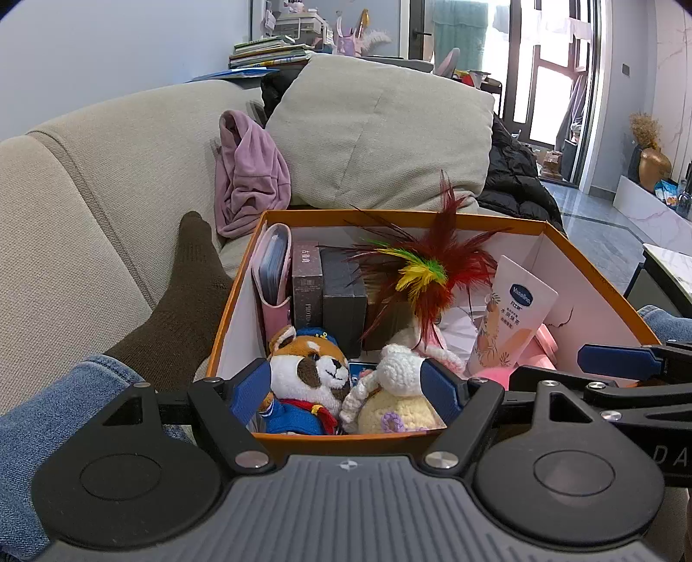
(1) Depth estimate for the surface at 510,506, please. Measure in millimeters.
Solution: 42
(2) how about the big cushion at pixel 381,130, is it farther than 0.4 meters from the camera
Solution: Yes.
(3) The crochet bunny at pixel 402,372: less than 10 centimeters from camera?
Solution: No.
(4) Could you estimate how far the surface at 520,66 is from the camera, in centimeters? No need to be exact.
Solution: 259
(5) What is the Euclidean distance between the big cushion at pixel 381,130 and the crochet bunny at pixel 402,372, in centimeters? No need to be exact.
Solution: 54
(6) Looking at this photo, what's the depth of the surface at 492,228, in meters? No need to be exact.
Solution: 0.33
